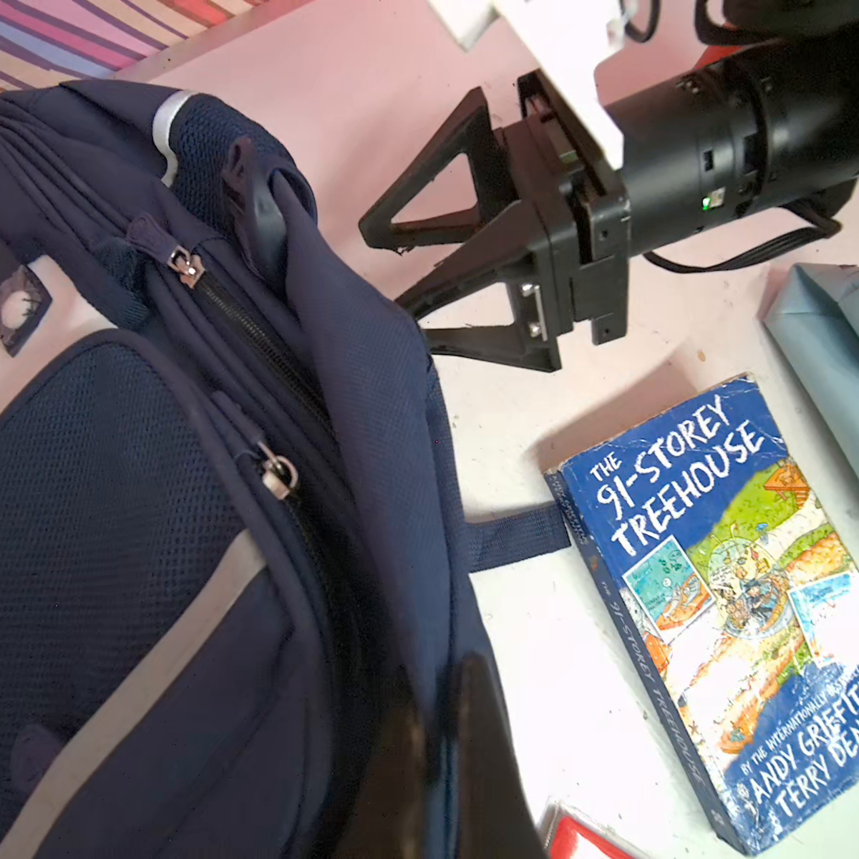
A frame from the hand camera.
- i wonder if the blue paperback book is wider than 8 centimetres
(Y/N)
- Y
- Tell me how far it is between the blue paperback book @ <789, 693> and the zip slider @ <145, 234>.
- About 35.6 centimetres, straight-line.
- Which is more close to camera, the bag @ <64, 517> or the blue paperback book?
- Looks like the bag.
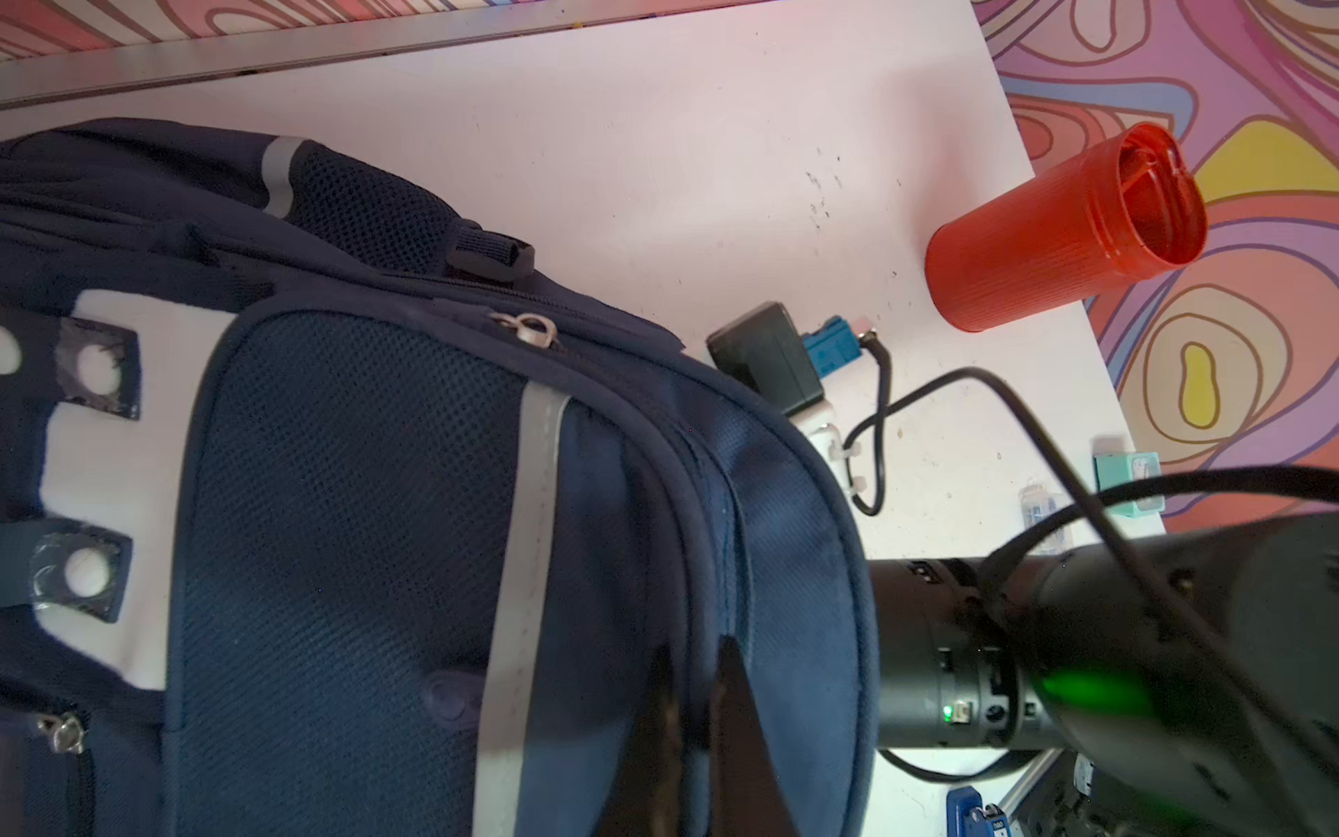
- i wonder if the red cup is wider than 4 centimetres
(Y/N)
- Y
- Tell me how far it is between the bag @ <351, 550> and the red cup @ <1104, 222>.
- About 45.7 centimetres, straight-line.
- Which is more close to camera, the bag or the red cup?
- Looks like the bag.
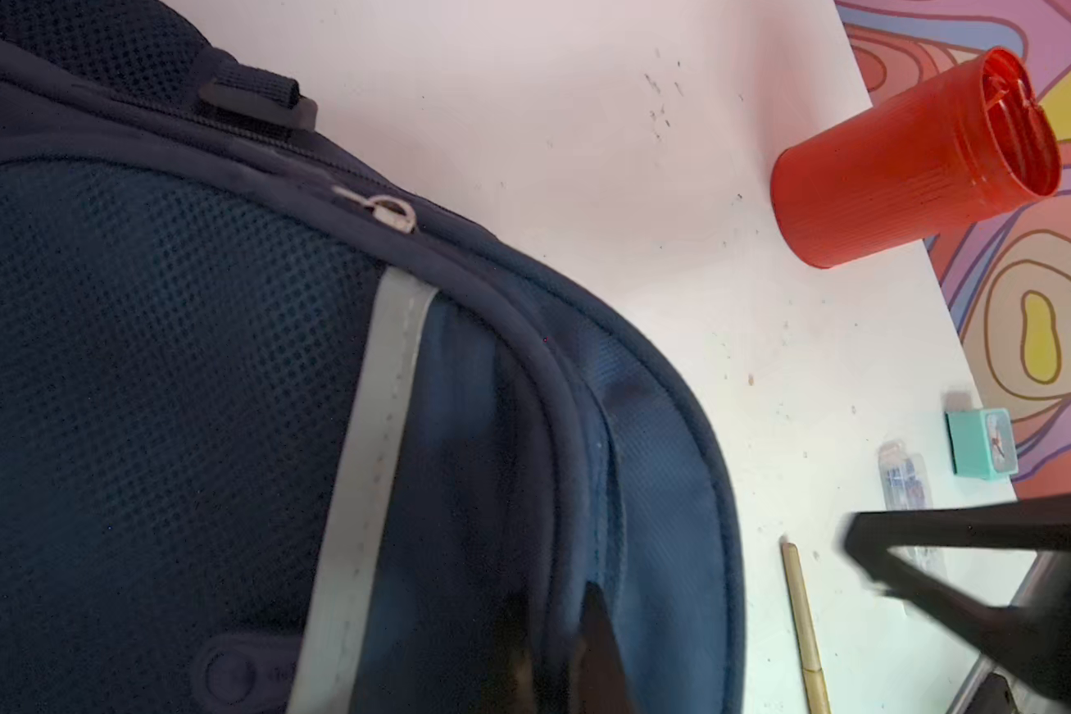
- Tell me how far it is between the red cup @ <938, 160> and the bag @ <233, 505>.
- About 43.8 centimetres, straight-line.
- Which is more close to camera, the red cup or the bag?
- Looks like the bag.
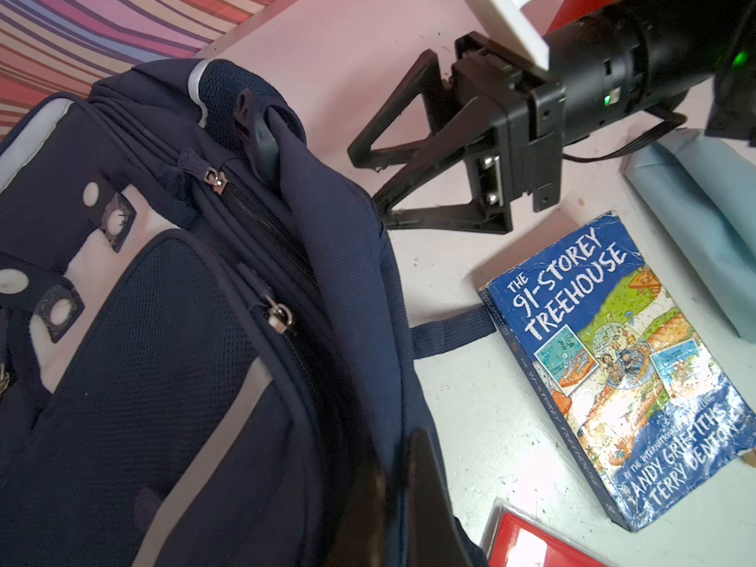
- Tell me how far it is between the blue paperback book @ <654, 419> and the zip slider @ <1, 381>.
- About 42.6 centimetres, straight-line.
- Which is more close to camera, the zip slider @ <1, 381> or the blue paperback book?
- Looks like the zip slider.
